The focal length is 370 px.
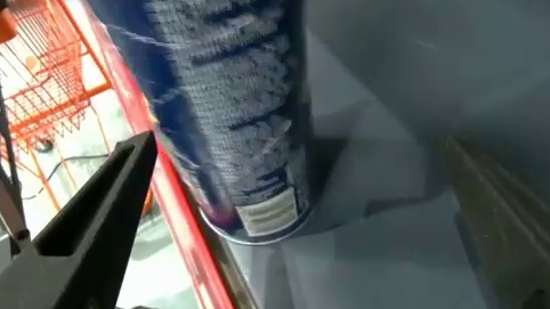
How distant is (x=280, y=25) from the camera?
11.3cm

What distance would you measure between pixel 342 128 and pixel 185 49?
0.157m

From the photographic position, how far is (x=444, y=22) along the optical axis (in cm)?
29.9

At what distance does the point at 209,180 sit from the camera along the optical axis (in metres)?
0.160

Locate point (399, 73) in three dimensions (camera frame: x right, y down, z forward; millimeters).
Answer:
(91, -59, 271)

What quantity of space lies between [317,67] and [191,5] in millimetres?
194

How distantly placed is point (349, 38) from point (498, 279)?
0.785 feet

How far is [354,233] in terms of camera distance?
0.674 feet

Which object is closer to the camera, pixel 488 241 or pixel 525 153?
pixel 488 241

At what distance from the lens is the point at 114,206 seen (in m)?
0.088

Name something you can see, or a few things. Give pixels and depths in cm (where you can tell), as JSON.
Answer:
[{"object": "can", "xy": [232, 88], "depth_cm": 12.2}, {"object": "orange cart", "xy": [38, 78]}]

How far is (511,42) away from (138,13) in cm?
28.2

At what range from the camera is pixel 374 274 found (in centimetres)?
19.2

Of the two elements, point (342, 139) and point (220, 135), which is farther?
point (342, 139)

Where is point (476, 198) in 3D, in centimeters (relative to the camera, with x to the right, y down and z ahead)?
(5.5, 1.2, 10.1)

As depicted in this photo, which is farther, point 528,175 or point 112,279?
point 528,175

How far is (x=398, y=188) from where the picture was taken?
21.8cm

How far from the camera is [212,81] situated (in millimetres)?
118
